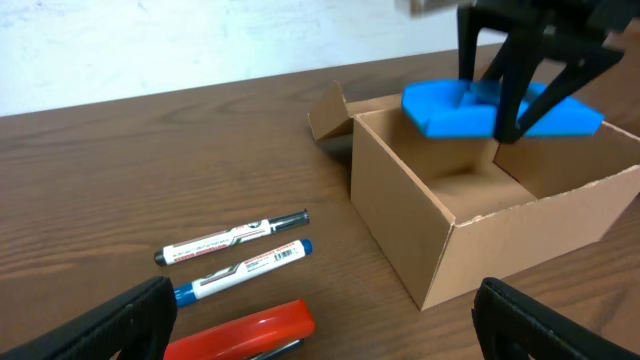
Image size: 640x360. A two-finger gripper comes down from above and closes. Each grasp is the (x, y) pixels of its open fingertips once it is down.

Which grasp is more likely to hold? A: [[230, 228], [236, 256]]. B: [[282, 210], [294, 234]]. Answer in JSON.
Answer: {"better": "A", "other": "off_balance"}

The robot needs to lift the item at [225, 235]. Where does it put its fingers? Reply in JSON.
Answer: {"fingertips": [[211, 231], [241, 256]]}

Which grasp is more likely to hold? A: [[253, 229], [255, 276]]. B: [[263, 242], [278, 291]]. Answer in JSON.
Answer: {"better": "B", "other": "finger_hits_object"}

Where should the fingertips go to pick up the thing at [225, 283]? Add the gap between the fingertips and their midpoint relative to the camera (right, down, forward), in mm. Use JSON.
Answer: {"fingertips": [[245, 257], [257, 289]], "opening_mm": 35, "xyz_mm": [-60, 78, 273]}

